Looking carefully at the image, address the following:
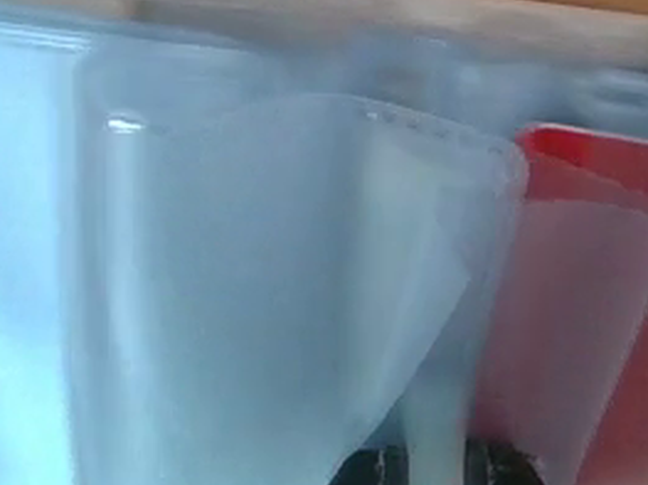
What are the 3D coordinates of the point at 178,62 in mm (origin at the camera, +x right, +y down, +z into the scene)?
(-12, -15, 83)

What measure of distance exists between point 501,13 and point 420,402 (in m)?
0.038

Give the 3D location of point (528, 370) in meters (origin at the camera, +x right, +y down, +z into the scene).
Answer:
(0.019, 0.012, 0.090)

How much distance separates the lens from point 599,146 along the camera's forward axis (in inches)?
3.08

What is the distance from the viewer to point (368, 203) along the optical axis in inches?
3.30

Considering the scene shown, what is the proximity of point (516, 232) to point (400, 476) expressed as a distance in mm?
27

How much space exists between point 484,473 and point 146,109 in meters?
0.043

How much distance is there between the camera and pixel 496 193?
0.265 ft

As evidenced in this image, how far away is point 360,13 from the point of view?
7.9 centimetres

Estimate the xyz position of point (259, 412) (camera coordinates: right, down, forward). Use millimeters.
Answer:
(-6, 17, 100)

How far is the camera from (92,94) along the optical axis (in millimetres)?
86

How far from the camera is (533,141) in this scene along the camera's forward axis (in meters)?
0.079

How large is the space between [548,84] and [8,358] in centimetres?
6.4

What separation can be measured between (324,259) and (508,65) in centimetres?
2.4

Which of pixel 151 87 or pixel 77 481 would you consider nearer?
pixel 151 87

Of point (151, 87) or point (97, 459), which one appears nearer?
point (151, 87)

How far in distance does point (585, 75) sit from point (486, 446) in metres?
0.036

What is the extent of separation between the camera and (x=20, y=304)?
0.102 meters

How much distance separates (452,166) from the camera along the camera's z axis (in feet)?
0.263

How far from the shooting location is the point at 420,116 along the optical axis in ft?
0.260
